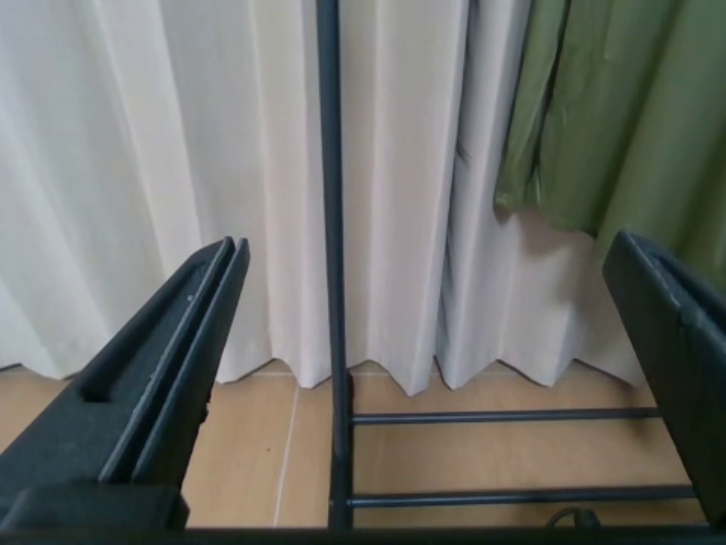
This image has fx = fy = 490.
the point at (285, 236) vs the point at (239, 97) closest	The point at (239, 97)
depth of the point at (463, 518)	81.1cm
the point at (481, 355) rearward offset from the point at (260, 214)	14.0cm
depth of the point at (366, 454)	90.8cm
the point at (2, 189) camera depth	79.5cm
